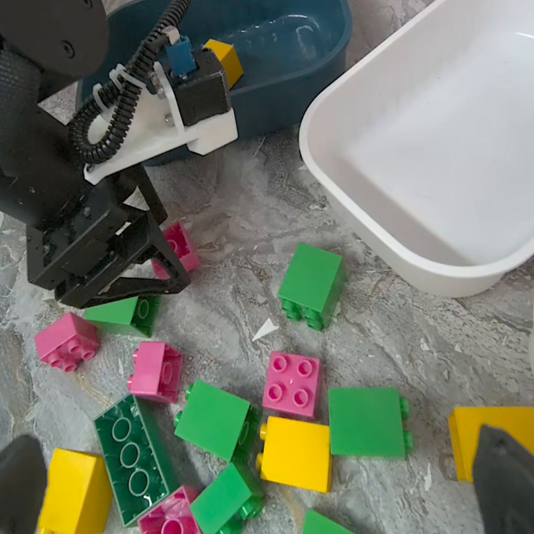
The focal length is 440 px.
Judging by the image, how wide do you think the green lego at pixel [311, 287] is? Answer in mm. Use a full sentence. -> A grasp on the green lego at pixel [311, 287] requires a jaw opening of about 36 mm.
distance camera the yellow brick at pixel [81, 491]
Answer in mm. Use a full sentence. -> The estimated depth of the yellow brick at pixel [81, 491] from the camera is 256 mm.
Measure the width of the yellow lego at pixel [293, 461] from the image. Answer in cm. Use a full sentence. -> To fit around the yellow lego at pixel [293, 461], the fingers should spread 3.9 cm.
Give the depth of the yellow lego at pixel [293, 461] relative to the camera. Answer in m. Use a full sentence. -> The yellow lego at pixel [293, 461] lies at roughly 0.248 m from the camera.
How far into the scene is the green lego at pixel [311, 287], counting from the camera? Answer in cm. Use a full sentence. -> From the lens, the green lego at pixel [311, 287] is about 27.9 cm away.
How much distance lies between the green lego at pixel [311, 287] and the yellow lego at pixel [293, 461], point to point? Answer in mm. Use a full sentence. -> The real-world distance between the green lego at pixel [311, 287] and the yellow lego at pixel [293, 461] is approximately 94 mm.
